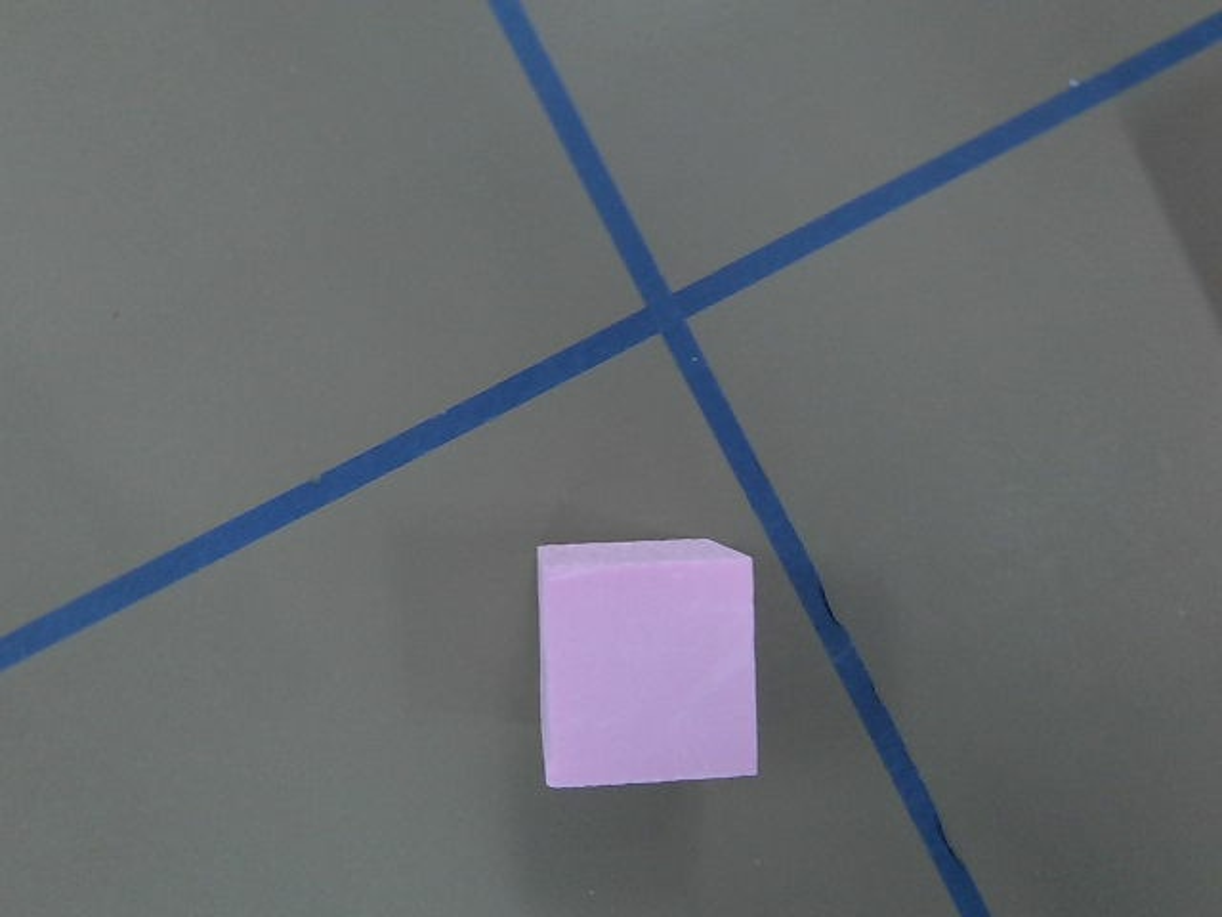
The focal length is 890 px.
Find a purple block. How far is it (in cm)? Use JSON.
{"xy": [646, 621], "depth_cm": 23.4}
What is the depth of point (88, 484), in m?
0.292
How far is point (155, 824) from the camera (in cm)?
29.6
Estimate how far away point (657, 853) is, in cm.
31.2
